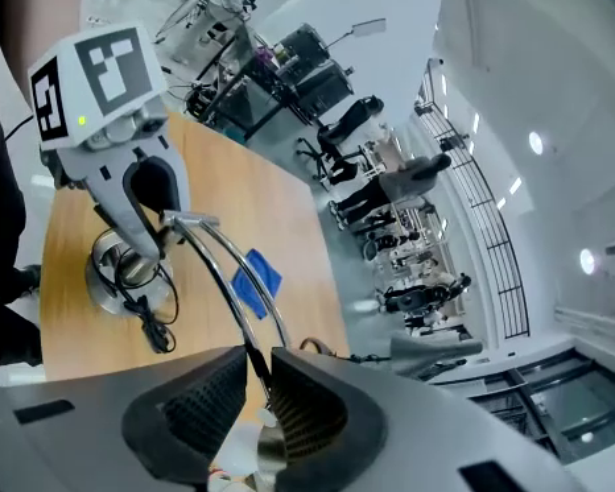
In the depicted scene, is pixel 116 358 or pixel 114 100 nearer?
pixel 114 100

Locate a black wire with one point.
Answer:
[256, 364]

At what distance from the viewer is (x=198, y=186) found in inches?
18.24

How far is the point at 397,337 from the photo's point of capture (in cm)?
50.6

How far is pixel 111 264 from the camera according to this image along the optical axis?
22.4 cm

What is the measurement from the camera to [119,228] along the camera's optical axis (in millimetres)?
117

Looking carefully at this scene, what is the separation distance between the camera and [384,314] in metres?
3.728

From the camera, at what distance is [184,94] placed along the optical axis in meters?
1.400

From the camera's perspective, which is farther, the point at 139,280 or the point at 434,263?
the point at 434,263

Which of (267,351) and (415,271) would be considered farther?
(415,271)

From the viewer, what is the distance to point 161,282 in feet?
0.941

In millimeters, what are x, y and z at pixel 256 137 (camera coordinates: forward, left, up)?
(1944, 502, 1170)

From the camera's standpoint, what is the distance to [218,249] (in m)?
0.453

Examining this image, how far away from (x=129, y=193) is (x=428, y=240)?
6.450 meters

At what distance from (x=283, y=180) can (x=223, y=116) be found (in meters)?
1.074

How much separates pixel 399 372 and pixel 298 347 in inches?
12.00

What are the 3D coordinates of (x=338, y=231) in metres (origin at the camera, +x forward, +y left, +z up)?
(2.974, -0.458, 0.213)

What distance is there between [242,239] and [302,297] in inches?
12.30
